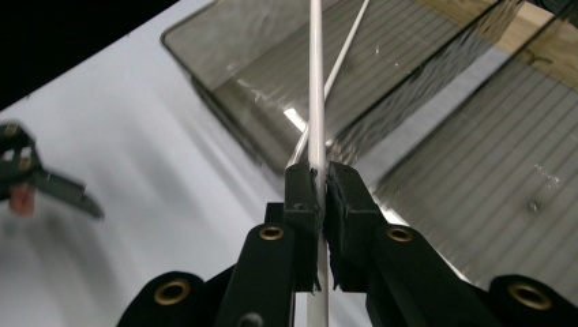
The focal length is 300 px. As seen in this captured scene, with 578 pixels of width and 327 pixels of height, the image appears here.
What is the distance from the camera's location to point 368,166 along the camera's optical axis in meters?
0.239

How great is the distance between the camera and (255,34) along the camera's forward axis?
281 mm

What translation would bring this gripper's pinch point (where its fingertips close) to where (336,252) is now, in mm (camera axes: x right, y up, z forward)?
(4, -17, -34)

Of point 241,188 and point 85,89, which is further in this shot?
point 85,89

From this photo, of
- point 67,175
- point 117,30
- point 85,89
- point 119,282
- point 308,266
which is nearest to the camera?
point 308,266

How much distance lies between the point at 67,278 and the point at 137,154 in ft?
0.379

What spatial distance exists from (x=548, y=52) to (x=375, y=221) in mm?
291

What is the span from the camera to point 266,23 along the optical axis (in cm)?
28.0

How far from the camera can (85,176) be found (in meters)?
0.277

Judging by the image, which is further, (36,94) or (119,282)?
(36,94)

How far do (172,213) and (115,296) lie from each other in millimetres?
74

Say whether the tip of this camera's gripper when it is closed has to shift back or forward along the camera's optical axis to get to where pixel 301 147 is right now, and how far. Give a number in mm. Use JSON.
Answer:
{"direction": "forward", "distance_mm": 142}

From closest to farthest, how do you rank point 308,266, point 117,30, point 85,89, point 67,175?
point 308,266 < point 67,175 < point 85,89 < point 117,30

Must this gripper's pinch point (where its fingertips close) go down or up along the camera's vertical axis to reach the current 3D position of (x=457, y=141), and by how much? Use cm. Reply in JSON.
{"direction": "up", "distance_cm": 2.5}

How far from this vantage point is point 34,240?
0.845ft

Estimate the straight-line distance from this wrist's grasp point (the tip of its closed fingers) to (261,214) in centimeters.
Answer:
13.4

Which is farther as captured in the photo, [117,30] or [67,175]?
[117,30]

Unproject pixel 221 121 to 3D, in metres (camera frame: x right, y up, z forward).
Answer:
(-0.063, 0.039, 0.281)

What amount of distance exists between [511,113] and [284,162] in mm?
193

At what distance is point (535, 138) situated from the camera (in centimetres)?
23.2

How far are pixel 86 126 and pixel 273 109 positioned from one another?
195 millimetres

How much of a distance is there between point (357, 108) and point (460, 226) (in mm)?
124

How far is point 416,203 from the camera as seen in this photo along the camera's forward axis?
0.734 ft

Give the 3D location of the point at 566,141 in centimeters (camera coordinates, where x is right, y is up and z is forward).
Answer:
(21.5, 1.7, 22.8)

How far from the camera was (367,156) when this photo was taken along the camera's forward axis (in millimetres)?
243

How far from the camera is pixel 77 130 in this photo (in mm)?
301

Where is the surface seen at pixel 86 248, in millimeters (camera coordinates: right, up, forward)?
(-170, -72, 248)
